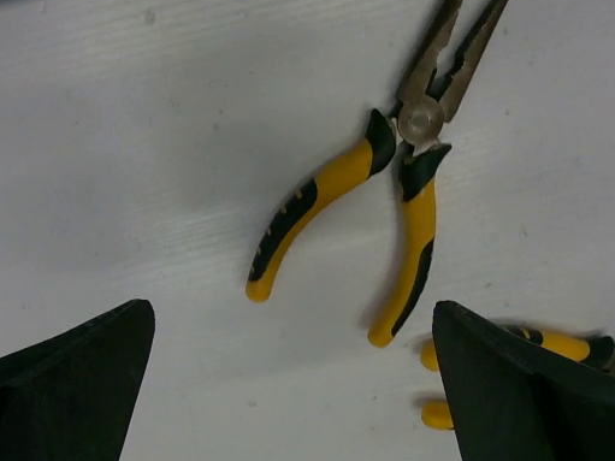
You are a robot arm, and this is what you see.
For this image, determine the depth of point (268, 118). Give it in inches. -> about 7.4 in
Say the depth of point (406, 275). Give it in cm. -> about 20.6 cm
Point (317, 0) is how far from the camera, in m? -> about 0.174 m
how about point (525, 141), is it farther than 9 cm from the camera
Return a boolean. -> true
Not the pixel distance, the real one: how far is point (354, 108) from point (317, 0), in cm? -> about 4.1 cm
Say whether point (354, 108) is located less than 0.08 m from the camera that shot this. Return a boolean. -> false
